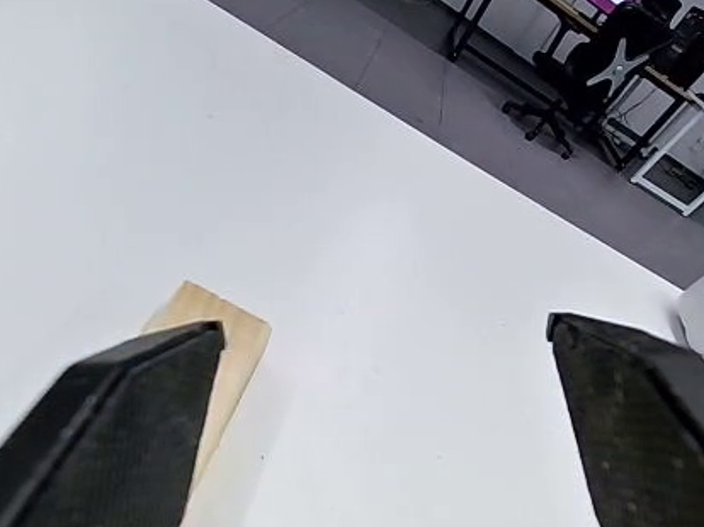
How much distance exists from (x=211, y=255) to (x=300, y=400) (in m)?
0.076

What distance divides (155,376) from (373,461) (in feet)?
0.446

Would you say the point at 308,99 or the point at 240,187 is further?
the point at 308,99

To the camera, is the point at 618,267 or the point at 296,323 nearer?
the point at 296,323

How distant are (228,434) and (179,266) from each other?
0.076m

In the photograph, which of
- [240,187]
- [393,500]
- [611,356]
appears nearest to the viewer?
[611,356]

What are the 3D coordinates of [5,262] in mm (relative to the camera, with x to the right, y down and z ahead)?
(-118, 0, 190)

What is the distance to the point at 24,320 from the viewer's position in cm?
17.9

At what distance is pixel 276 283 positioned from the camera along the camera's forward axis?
0.236 metres

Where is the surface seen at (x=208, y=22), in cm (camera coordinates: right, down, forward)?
(-9.9, -16.8, 37.8)

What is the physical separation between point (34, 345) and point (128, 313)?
3.0 centimetres

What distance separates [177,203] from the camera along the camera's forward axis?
0.245 meters

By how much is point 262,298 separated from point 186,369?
14.1 centimetres

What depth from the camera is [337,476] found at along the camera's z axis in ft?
0.604

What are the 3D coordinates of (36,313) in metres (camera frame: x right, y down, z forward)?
(-0.104, 0.017, 0.182)

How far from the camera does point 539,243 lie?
0.380 m

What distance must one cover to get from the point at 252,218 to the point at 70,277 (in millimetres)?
86

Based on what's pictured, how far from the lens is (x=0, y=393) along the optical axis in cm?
16.0

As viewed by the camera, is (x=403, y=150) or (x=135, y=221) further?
(x=403, y=150)

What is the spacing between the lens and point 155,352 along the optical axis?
0.080 meters

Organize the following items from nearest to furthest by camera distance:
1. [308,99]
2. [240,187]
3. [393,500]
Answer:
[393,500], [240,187], [308,99]

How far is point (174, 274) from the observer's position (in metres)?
0.216

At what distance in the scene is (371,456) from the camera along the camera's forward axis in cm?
19.6
